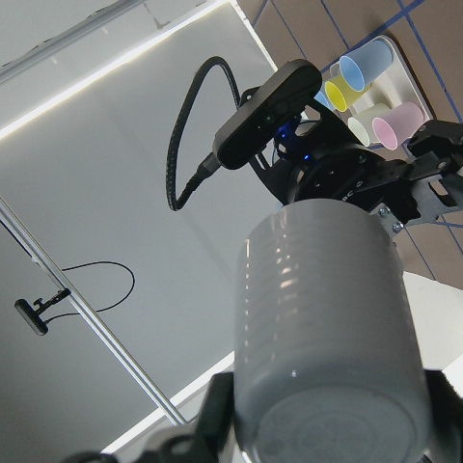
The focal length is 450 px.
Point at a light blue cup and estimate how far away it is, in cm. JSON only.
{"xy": [362, 65], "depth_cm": 85.0}
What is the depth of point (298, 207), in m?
0.18
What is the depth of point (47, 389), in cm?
218.9
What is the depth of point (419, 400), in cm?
12.7
